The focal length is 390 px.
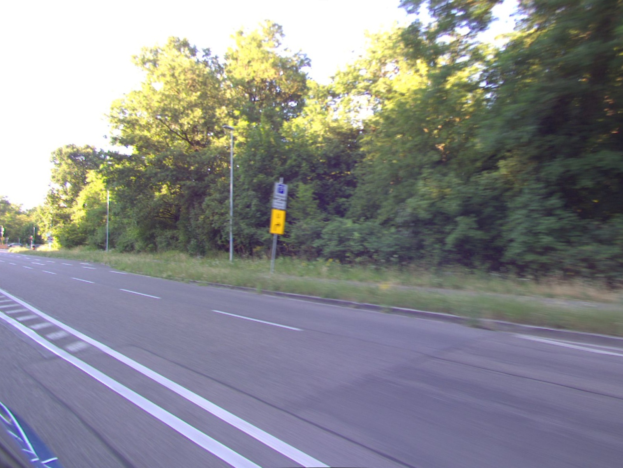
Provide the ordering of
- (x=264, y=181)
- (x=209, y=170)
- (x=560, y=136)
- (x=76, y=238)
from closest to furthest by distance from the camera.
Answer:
(x=560, y=136), (x=264, y=181), (x=209, y=170), (x=76, y=238)

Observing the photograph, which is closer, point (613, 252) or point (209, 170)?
point (613, 252)

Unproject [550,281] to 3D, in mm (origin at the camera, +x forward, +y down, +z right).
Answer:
(11887, 1448, 7482)

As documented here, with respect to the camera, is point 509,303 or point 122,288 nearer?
point 509,303

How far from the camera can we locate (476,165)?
54.8 feet

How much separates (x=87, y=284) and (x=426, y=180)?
14.1 m

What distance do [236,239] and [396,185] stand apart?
11610mm

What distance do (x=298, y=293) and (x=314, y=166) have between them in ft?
48.0

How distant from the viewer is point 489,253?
569 inches

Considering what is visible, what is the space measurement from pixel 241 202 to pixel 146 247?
24612 millimetres

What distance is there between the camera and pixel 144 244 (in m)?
43.3

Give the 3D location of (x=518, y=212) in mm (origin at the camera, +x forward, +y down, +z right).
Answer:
(14154, -780, 7715)

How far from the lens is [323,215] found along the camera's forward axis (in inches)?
815

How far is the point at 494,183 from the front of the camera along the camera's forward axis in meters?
15.0

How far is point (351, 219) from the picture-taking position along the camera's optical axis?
832 inches

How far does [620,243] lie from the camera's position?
36.7ft

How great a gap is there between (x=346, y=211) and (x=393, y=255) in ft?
32.8

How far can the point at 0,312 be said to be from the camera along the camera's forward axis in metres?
8.16

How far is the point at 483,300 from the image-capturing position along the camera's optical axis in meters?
8.87

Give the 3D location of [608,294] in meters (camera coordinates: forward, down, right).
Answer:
(10.23, 1.59, 8.04)

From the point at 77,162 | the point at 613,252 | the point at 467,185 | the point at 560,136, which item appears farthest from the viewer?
the point at 77,162

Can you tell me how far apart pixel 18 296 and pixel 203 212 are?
1946 cm

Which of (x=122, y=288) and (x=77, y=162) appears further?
(x=77, y=162)
